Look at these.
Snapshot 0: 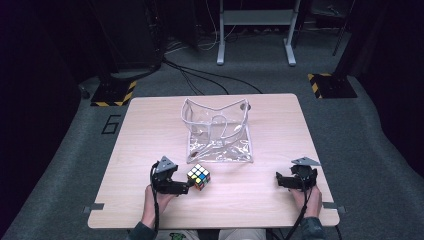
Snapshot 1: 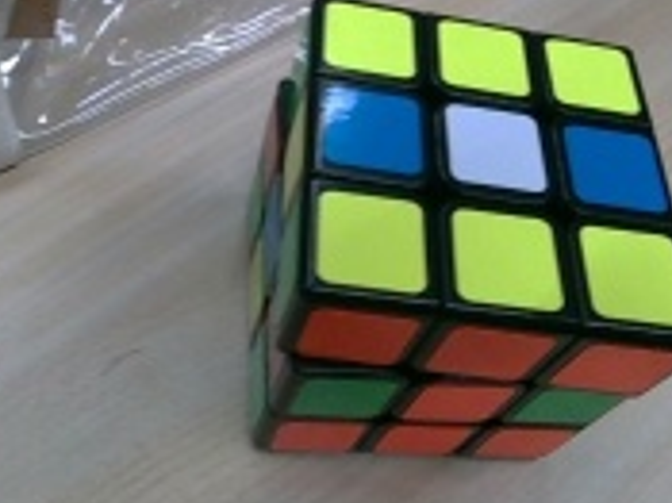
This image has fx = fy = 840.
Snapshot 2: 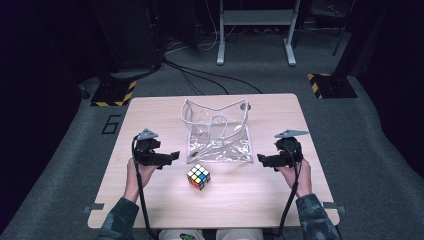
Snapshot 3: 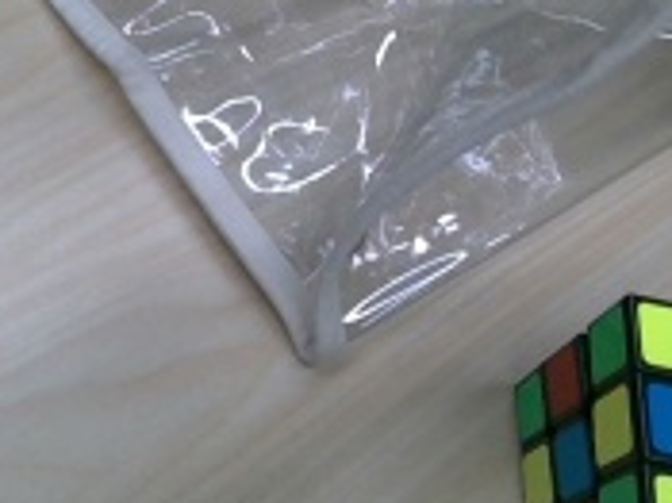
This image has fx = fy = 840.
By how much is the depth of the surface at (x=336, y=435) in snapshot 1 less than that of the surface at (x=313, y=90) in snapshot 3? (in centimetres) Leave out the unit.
12.0
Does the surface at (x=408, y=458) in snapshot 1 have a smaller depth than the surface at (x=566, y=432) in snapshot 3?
Yep.
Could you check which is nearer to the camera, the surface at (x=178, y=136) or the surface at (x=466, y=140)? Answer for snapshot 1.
surface at (x=466, y=140)
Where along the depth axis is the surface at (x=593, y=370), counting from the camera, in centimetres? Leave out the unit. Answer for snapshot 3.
19.8
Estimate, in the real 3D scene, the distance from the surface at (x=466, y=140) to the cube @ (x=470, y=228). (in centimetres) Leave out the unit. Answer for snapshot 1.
1.5
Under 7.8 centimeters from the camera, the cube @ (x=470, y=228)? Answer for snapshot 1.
Nope.
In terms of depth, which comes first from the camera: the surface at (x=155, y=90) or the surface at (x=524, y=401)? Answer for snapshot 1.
surface at (x=524, y=401)
